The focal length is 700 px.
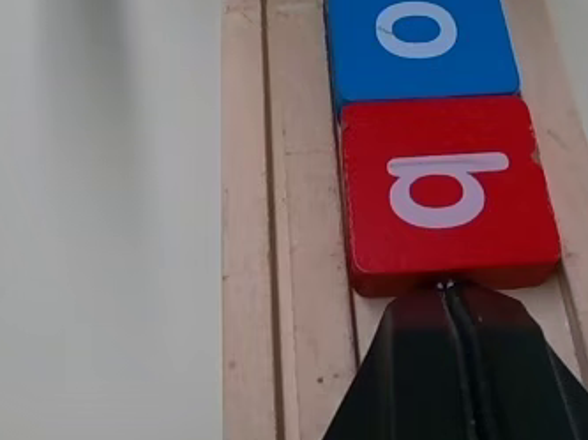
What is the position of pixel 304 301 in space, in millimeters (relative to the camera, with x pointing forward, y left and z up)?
(107, -2, -12)

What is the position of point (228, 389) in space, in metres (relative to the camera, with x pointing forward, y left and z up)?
(0.103, 0.009, -0.025)

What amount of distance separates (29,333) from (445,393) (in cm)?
7.3

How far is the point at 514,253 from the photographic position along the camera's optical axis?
0.102m

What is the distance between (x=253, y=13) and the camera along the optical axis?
133mm

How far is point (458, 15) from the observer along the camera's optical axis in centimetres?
12.4

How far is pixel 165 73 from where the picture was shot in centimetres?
13.5

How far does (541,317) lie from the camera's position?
0.103m

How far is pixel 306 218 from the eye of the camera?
0.113m

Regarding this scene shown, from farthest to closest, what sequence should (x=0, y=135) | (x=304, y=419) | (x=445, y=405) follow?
(x=0, y=135) > (x=304, y=419) > (x=445, y=405)

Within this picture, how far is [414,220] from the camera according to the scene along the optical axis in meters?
0.106

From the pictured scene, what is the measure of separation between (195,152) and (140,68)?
0.022 metres

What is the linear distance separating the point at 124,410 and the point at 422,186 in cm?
5.6

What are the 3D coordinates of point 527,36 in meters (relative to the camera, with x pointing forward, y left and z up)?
(0.128, -0.044, 0.034)

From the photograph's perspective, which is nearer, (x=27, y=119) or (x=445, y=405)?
(x=445, y=405)

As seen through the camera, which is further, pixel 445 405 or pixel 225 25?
pixel 225 25

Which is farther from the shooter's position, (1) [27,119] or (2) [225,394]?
(1) [27,119]

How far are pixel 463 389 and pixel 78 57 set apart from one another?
0.102 meters

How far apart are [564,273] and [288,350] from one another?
0.045 metres

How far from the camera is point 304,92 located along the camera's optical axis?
0.124 meters

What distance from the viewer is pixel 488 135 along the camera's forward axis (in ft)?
0.367

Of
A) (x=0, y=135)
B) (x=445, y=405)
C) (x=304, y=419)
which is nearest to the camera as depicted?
(x=445, y=405)

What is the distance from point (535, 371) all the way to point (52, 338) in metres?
0.076
